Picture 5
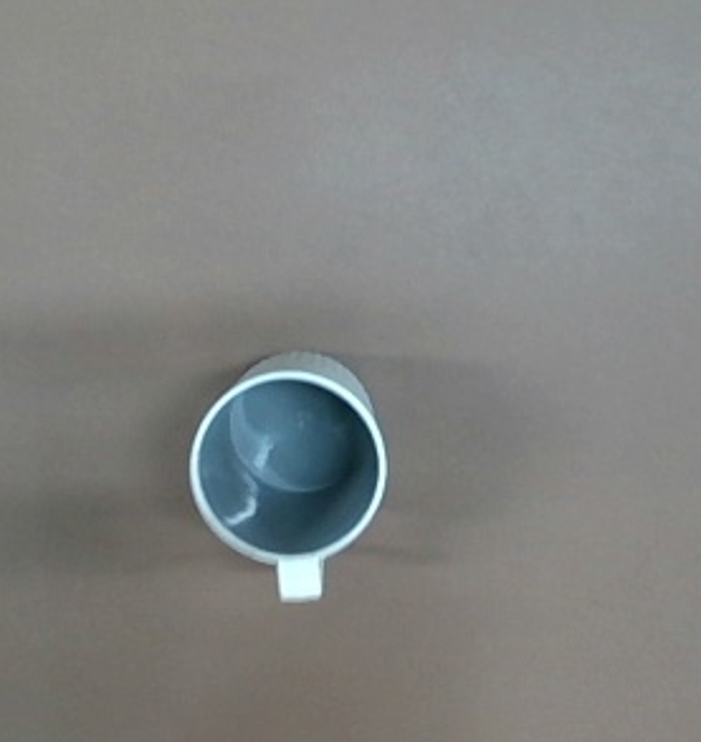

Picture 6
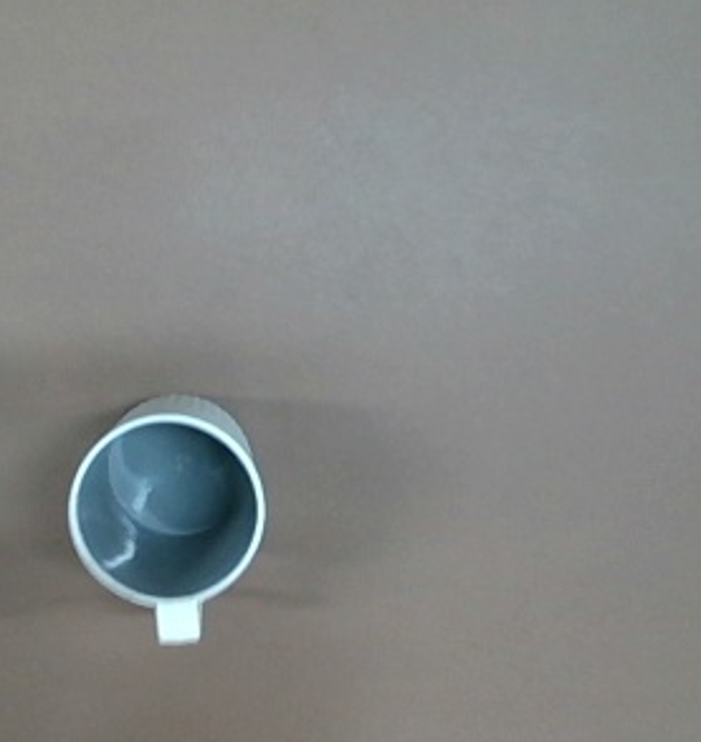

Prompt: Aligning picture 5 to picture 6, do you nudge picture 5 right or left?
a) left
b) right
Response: a

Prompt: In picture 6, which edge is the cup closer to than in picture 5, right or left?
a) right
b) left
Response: b

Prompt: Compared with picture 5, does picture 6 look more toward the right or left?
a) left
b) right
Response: b

